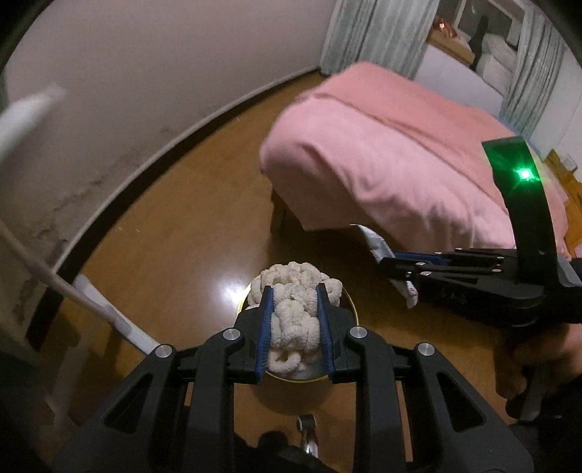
Measured from the camera, the knobbly white chenille-like wad near 291,312 is 10.7 centimeters away.
Measured from the camera, the spot at pixel 104,182 is 59.1 centimeters away.
Measured from the camera, the wooden floor near 174,226 is 76.4 centimeters away.
Measured from the camera, the pink cover near 382,153 is 48.5 centimeters away.
Measured from the camera, the spot at pixel 482,261 is 13.7 centimeters away.
Measured from the camera, the spot at pixel 466,169 is 63.8 centimeters away.
